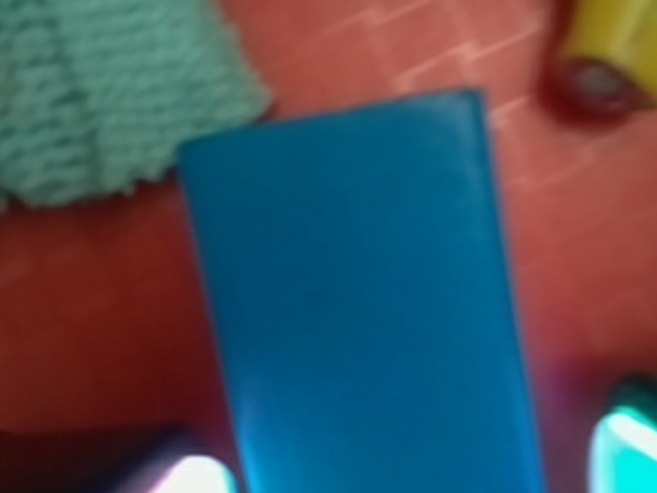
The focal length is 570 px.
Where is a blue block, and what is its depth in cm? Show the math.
Position in the image: (372, 372)
Edge pixels: (234, 419), (526, 371)
Apparent size = sqrt((526 - 234)^2 + (419 - 371)^2) = 296 px
Actual size: about 2.7 cm
Distance = focal length * actual size / apparent size = 570 * 2.7 / 296 = 5.2 cm
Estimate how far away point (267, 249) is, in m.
0.050
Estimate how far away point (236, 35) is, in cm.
6.6
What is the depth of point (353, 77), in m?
0.067
